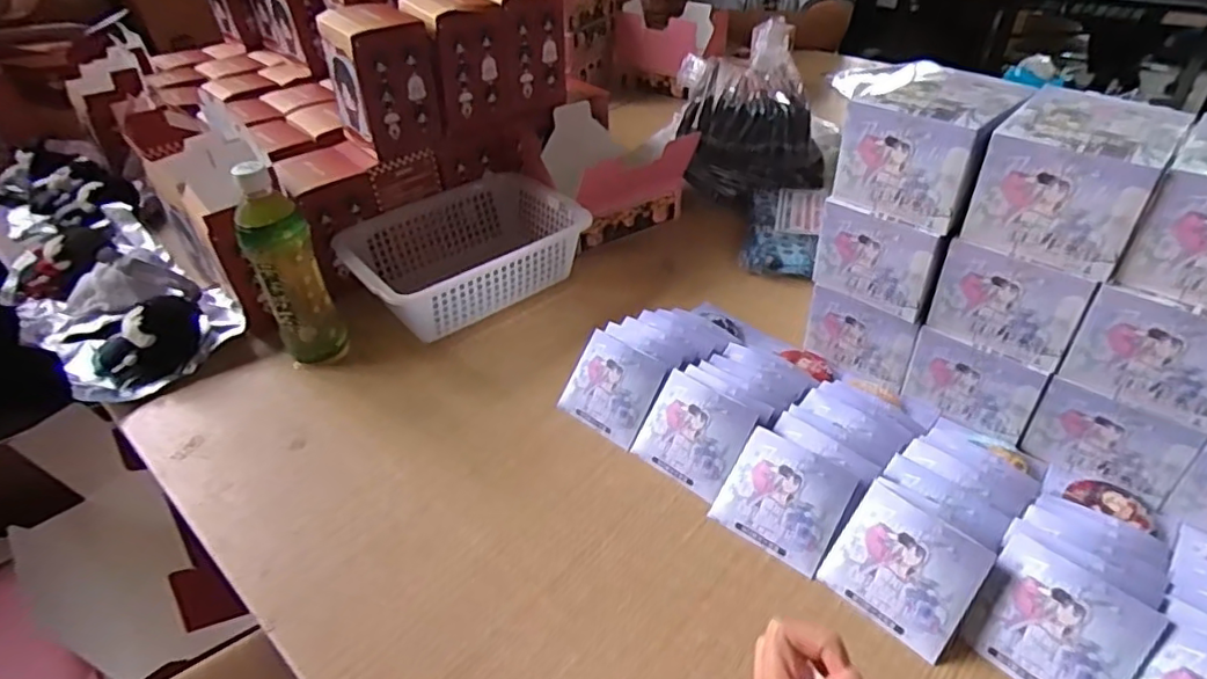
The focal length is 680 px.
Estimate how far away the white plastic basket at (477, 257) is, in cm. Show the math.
Endpoints: (372, 293), (579, 204)
Actual span: about 27.8 cm
Span in pixels = sqrt((579 - 372)^2 + (293 - 204)^2) = 225 px
Depth = focal length * actual span / span in pixels = 680 * 27.8 / 225 = 84.0 cm
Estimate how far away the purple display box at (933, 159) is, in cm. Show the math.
Endpoints: (835, 88), (1033, 88)
Actual span: about 17.1 cm
Span in pixels = 1033 - 835 = 198 px
Depth = focal length * actual span / span in pixels = 680 * 17.1 / 198 = 58.7 cm
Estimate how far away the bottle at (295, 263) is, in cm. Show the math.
Endpoints: (244, 162), (324, 362)
Actual span: about 22.7 cm
Span in pixels = sqrt((324 - 244)^2 + (362 - 162)^2) = 215 px
Depth = focal length * actual span / span in pixels = 680 * 22.7 / 215 = 71.8 cm
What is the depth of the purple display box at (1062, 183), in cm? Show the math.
Endpoints: (1102, 94), (1047, 265)
Actual span: about 13.9 cm
Span in pixels = sqrt((1102 - 1047)^2 + (265 - 94)^2) = 180 px
Depth = focal length * actual span / span in pixels = 680 * 13.9 / 180 = 52.5 cm
